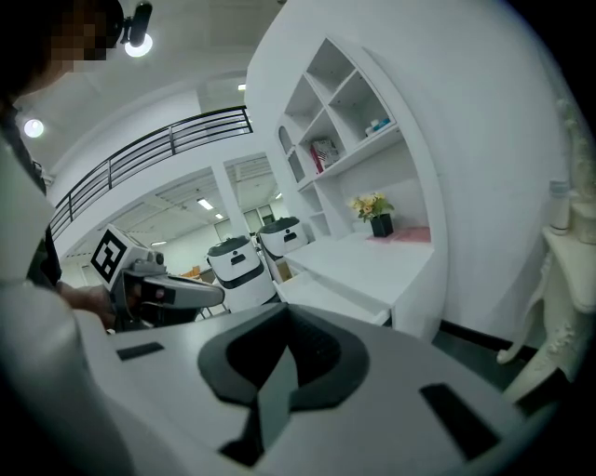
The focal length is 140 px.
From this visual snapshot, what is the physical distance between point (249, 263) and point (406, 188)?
5.163ft

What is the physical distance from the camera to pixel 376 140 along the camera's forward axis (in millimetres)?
504

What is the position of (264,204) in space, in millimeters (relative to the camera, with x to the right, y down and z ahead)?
(-871, -1080, 4395)

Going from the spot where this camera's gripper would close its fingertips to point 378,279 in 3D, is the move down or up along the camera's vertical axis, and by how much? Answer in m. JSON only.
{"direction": "down", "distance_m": 0.095}

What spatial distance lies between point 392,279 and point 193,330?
542mm

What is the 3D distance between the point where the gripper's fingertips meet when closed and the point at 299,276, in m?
0.781

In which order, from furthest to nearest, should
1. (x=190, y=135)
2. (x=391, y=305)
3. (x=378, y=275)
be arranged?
(x=190, y=135) → (x=378, y=275) → (x=391, y=305)

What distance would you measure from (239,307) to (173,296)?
63.43 inches

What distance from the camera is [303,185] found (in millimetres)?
1176

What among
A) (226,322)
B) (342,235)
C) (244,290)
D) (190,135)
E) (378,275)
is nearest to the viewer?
(226,322)

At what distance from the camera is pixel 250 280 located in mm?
1548

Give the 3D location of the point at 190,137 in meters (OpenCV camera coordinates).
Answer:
(-1.889, -1.911, 1.955)

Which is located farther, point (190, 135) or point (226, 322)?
point (190, 135)

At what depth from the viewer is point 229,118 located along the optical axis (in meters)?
2.159

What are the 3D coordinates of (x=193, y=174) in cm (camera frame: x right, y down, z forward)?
(-164.9, -108.7, 196.9)

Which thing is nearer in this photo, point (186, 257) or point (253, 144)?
point (253, 144)

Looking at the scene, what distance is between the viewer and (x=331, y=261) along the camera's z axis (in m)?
0.758

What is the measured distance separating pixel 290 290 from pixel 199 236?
4.870 m

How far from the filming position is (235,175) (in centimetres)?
302.0

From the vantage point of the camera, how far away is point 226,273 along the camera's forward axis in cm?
144.0

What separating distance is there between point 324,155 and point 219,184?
1.846m

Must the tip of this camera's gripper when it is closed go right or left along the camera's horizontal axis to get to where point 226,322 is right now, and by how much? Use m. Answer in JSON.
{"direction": "left", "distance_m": 0.030}

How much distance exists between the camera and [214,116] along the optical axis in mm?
2047

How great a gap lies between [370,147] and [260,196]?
3.914 meters

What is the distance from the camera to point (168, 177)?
1.750 m

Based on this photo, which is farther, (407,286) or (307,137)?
(307,137)

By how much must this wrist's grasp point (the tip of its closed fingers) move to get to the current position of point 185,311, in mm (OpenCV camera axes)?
(-133, 45, 42)
